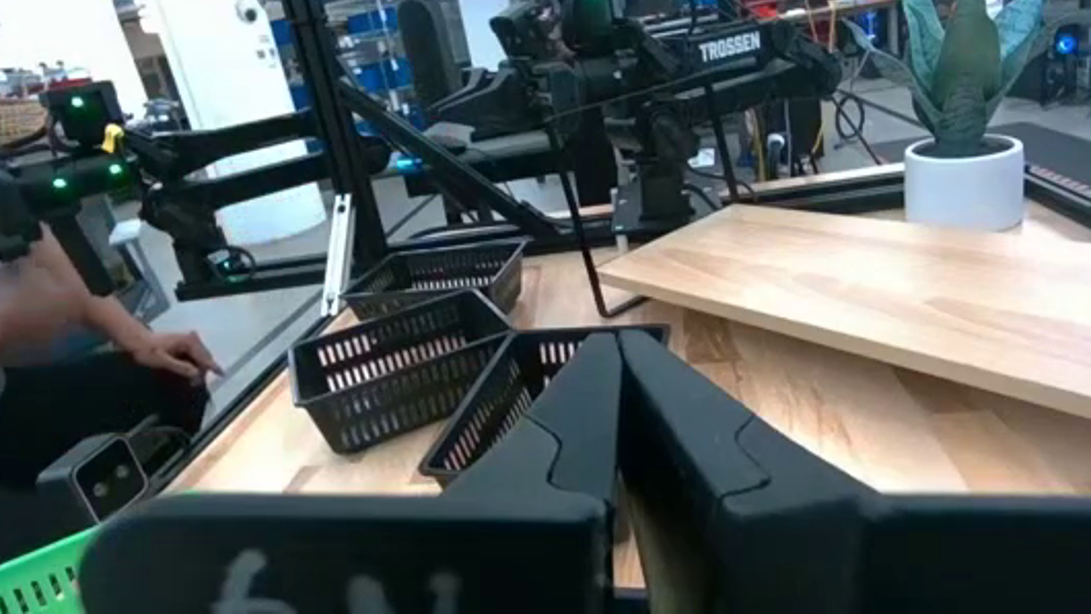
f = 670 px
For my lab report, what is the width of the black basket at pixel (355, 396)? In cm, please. 14.7 cm
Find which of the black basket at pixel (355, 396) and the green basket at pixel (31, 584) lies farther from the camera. the black basket
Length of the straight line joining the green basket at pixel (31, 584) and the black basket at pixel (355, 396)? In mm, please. 197 mm
